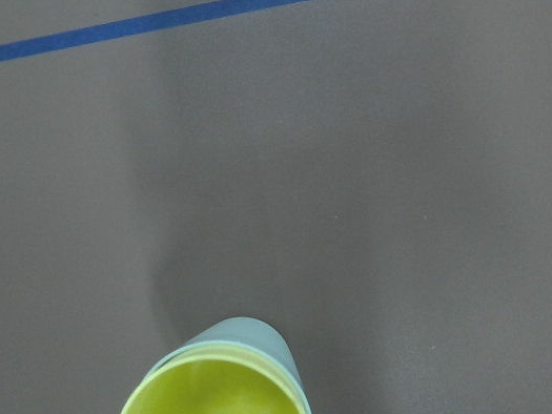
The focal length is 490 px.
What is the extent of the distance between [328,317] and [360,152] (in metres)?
0.098

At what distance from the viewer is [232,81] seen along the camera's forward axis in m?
0.287

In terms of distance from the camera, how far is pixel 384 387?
286mm

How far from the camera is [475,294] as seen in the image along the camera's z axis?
0.923 ft

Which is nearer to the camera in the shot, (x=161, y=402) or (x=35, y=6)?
(x=161, y=402)

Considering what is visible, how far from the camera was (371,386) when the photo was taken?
0.938ft

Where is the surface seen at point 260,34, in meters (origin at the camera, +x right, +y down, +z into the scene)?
(-0.009, -0.103, 0.285)

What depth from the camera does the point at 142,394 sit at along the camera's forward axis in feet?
0.676

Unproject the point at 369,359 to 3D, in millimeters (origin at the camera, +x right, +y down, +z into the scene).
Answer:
(54, 89, 286)

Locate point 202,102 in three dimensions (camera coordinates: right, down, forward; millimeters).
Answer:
(-44, -63, 288)

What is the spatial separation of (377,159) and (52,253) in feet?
0.674

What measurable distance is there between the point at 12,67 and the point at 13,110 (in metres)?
0.027

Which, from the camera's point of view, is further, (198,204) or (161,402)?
(198,204)

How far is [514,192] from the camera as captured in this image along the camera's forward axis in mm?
279

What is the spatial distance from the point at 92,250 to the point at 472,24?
261 mm

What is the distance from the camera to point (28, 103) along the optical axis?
0.294 m

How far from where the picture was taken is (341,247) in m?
0.285

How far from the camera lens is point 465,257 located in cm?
28.1

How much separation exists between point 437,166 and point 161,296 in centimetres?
18.0

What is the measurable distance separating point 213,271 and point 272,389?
74 mm

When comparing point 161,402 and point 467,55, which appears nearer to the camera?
point 161,402
